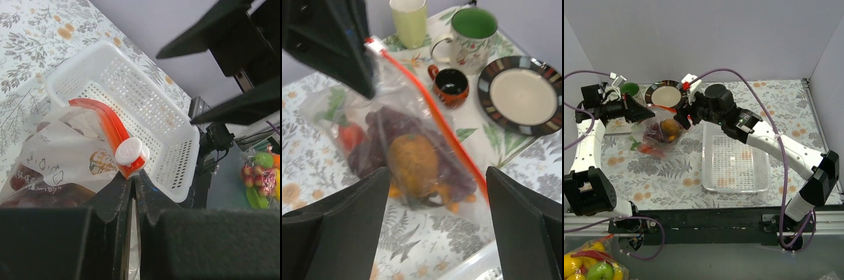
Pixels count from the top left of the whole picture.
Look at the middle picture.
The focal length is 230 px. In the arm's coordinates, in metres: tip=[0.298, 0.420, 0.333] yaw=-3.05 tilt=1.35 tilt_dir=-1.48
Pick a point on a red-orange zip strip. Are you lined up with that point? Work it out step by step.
Red-orange zip strip: at (435, 113)
Spot straight below the gripper: (435, 229)
Offset right in the image ≈ -0.002 m
Offset up in the image ≈ 0.062 m
Image right, in the arm's axes = (cos(yaw), sin(yaw)) = (cos(-3.05), sin(-3.05)) = (-0.996, -0.091)
Image up, in the arm's axes = (-sin(yaw), cos(yaw)) = (0.091, -0.996)
Move = offset right * image right + offset up * image up = -0.002 * (-0.996, -0.091) + 0.062 * (0.091, -0.996) = (0.008, -0.062) m
New position = tip + move = (0.298, 0.420) + (0.008, -0.062) = (0.306, 0.358) m
Length of the move = sqrt(0.008^2 + (-0.062)^2) = 0.063 m
Lined up (within 0.02 m)? 0.063 >= 0.02, so no
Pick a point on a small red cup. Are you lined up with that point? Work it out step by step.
Small red cup: at (451, 88)
Spot straight below the gripper: (435, 229)
Offset right in the image ≈ 0.033 m
Offset up in the image ≈ 0.300 m
Image right, in the arm's axes = (cos(yaw), sin(yaw)) = (cos(-3.05), sin(-3.05)) = (-0.996, -0.091)
Image up, in the arm's axes = (-sin(yaw), cos(yaw)) = (0.091, -0.996)
Move = offset right * image right + offset up * image up = 0.033 * (-0.996, -0.091) + 0.300 * (0.091, -0.996) = (-0.006, -0.302) m
New position = tip + move = (0.298, 0.420) + (-0.006, -0.302) = (0.292, 0.118) m
Length of the move = sqrt((-0.006)^2 + (-0.302)^2) = 0.302 m
Lined up (within 0.02 m)? 0.302 >= 0.02, so no
